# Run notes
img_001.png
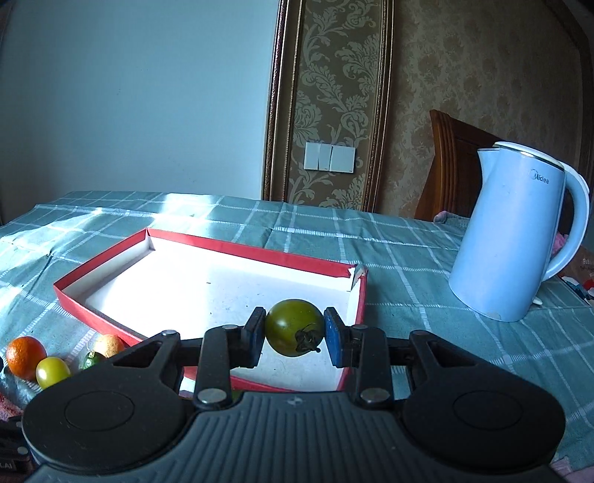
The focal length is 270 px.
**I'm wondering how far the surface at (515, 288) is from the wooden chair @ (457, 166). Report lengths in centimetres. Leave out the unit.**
81.8

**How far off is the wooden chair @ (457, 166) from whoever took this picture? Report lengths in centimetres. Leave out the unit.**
92.3

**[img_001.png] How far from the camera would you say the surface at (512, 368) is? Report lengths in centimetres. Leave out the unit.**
21.4

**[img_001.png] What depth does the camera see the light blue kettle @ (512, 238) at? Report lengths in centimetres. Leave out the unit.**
27.5

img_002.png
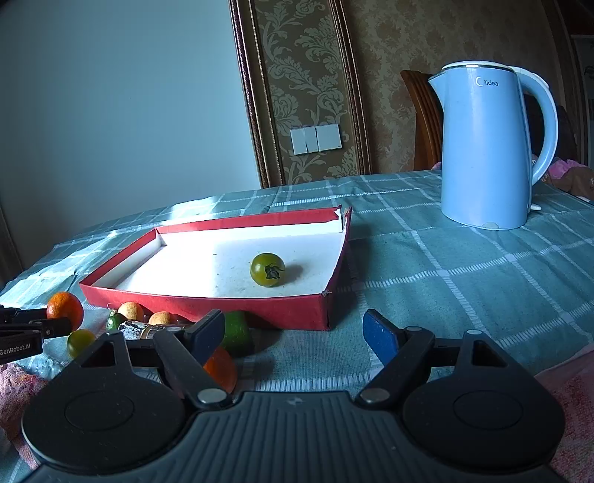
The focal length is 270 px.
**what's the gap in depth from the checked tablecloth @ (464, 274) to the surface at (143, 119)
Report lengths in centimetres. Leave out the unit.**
57.3

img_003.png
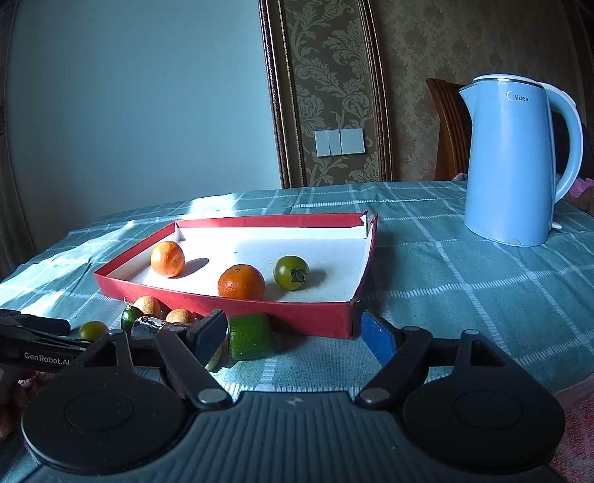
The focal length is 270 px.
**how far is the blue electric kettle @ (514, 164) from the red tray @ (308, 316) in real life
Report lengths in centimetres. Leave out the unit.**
32.5

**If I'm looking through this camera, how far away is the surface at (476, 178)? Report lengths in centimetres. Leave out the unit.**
32.6

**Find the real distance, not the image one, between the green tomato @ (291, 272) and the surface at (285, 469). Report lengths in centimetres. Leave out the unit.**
22.4

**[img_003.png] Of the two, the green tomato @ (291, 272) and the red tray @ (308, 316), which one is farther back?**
green tomato

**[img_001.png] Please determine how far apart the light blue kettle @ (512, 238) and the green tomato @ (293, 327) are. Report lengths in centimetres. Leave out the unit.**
32.4

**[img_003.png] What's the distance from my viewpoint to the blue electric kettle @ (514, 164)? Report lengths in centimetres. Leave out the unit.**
26.4

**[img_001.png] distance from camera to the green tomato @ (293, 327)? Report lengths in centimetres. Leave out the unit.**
12.0

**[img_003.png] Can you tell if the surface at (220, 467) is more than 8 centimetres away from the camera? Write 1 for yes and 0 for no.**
0

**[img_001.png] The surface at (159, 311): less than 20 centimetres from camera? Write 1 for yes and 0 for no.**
0

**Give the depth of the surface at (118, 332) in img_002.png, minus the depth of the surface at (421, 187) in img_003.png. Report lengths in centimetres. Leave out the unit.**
-52.4

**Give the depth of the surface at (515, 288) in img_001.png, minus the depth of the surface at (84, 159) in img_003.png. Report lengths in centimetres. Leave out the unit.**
-56.3

